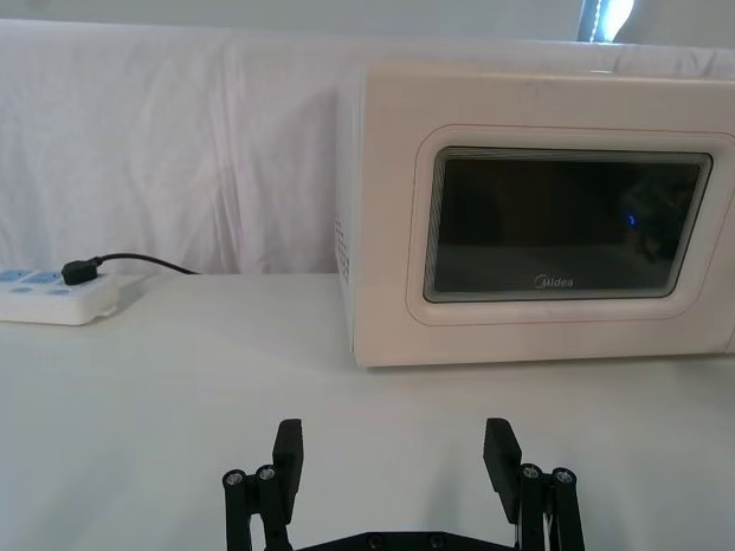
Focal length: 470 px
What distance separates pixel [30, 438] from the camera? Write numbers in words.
thirty-two centimetres
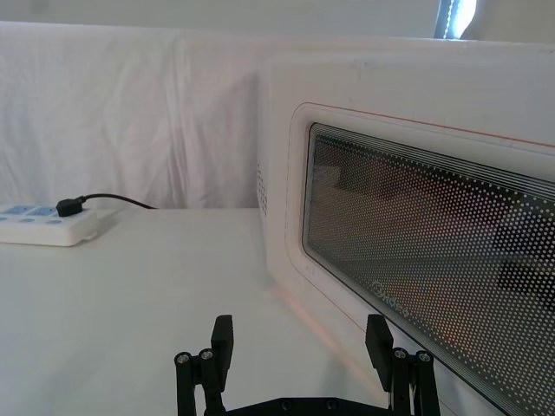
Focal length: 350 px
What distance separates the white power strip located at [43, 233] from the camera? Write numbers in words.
forty-seven centimetres
